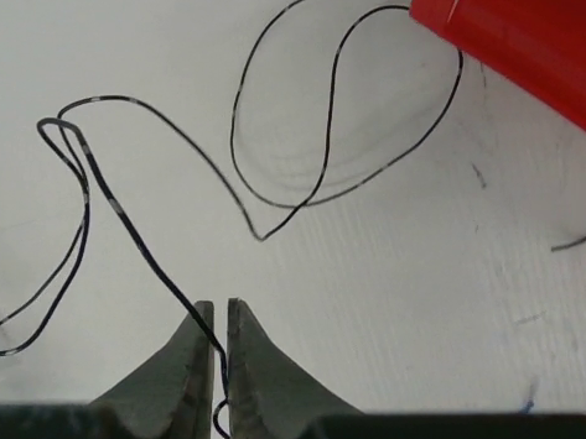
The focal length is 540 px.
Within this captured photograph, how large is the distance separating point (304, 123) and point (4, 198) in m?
0.28

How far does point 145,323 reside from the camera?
0.38m

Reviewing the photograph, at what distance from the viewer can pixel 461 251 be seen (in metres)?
0.26

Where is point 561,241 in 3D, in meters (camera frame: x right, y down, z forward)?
(0.110, 0.010, 0.236)

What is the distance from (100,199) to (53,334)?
15.6cm

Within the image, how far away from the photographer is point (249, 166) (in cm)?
29.4

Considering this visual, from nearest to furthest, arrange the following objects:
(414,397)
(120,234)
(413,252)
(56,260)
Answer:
(413,252) → (414,397) → (120,234) → (56,260)

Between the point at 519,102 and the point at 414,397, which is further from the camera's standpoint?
the point at 414,397

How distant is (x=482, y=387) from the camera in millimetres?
273

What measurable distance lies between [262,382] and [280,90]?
0.681ft

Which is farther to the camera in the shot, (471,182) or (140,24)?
(140,24)

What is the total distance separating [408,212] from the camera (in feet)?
0.86

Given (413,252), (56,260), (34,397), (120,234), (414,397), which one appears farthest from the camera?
(34,397)

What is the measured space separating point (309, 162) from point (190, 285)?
0.402 ft

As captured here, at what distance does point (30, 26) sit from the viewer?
1.108 feet

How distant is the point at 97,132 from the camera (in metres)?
0.34

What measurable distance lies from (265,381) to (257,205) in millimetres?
218

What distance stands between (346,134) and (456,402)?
14.8cm

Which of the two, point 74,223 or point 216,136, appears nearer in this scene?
point 216,136

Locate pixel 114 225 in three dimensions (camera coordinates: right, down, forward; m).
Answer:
(-0.124, 0.004, 0.358)

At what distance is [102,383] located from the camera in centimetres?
42.5

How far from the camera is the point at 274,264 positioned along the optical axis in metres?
0.31

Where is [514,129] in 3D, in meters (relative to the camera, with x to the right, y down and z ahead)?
(0.089, -0.036, 0.231)
